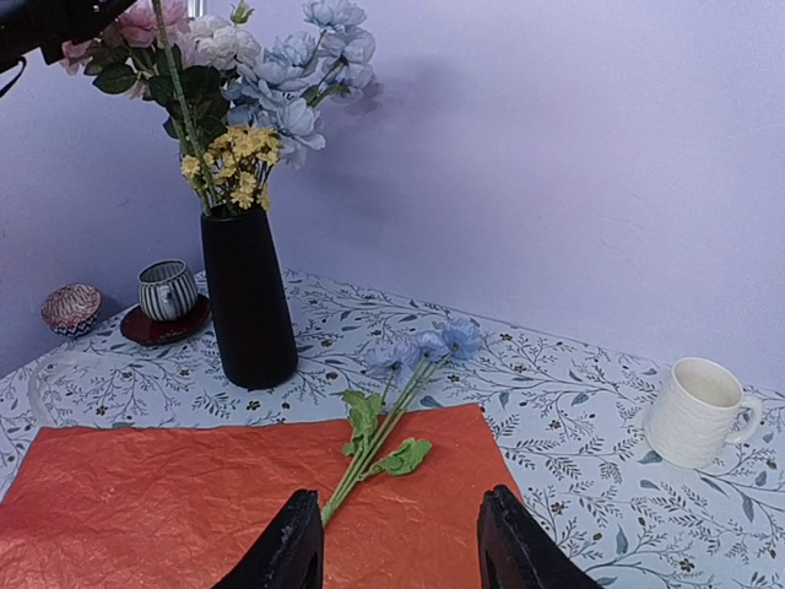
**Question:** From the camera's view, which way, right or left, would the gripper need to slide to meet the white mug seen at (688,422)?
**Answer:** Right.

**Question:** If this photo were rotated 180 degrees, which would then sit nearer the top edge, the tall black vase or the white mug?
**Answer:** The white mug.

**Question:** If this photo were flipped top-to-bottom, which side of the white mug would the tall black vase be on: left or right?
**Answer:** Left.

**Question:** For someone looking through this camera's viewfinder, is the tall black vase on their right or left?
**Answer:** Left.

